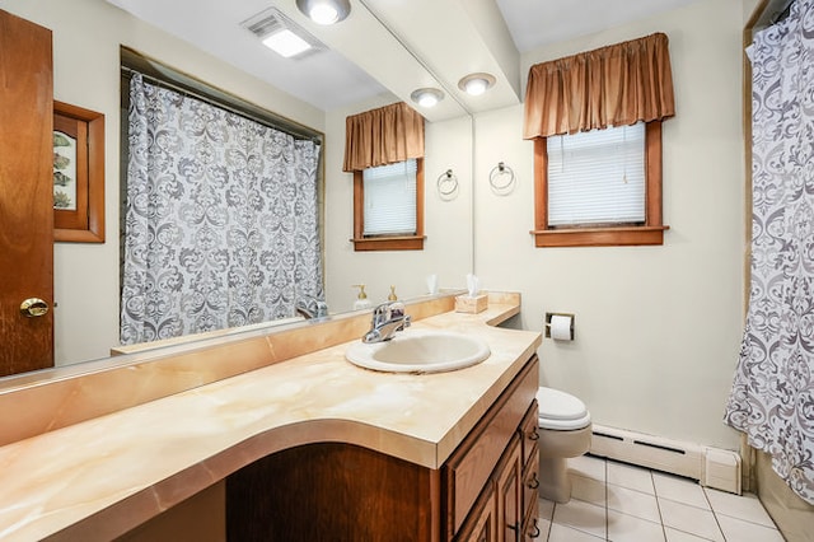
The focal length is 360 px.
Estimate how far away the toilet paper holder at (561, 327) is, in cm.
218.5
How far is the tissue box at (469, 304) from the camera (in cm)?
206.8
